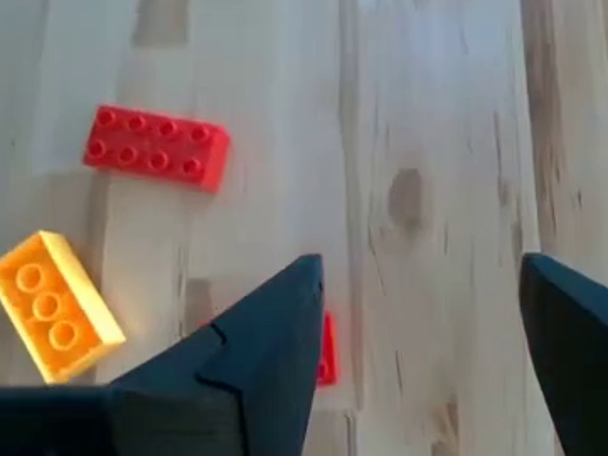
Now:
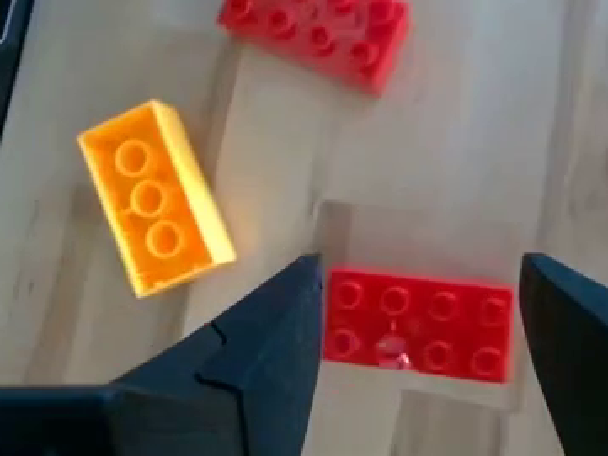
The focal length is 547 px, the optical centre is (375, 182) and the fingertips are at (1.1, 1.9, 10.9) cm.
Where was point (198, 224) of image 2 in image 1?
[89, 317]
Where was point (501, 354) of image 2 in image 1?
[329, 361]
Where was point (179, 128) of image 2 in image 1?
[66, 247]
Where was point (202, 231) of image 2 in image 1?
[94, 322]
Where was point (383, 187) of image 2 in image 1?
[231, 260]
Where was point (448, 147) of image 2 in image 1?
[275, 219]
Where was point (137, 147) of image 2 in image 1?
[33, 268]
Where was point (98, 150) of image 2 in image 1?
[2, 277]
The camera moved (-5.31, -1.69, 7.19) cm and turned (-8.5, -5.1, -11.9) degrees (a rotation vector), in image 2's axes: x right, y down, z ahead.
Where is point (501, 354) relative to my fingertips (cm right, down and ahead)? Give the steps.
In image 1: (329, 361)
Lens distortion: small
Corrected for the turn = (329, 361) rotated by (8.5, 5.1, 11.9) degrees = (352, 267)
Shift in x = 352 - 501 = -149 px
Pixels from centre = 352 - 375 = -23 px
Depth = (focal length * move right - pixels from centre * move ahead) / shift = (547 * (-5.31) - (-23) * 7.19) / (-149) = (-2904.57 - (-165.37)) / (-149) = -2739.2 / (-149) = 18.4 cm
Right of the camera = (x - centre x) * depth / focal length = (501 - 375) * 18.4 / 547 = 4.2 cm
Down from the camera = (y - centre y) * depth / focal length = (354 - 182) * 18.4 / 547 = 5.8 cm
From the fingertips = (right, down, depth) - fingertips = (4.2, 5.8, 18.4) - (1.1, 1.9, 10.9) = (3.1, 3.9, 7.5) cm
Between the fingers? no
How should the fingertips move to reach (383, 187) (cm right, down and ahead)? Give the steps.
In image 1: (231, 260)
Lens distortion: small
Corrected for the turn = (231, 260) rotated by (8.5, 5.1, 11.9) degrees = (278, 153)
Shift in x = 278 - 383 = -105 px
Pixels from centre = 278 - 375 = -97 px
Depth = (focal length * move right - pixels from centre * move ahead) / shift = (547 * (-5.31) - (-97) * 7.19) / (-105) = (-2904.57 - (-697.43)) / (-105) = -2207.14 / (-105) = 21.0 cm
Right of the camera = (x - centre x) * depth / focal length = (383 - 375) * 21.0 / 547 = 0.3 cm
Down from the camera = (y - centre y) * depth / focal length = (187 - 182) * 21.0 / 547 = 0.2 cm
From the fingertips = (right, down, depth) - fingertips = (0.3, 0.2, 21.0) - (1.1, 1.9, 10.9) = (-0.8, -1.7, 10.1) cm
Between the fingers? no
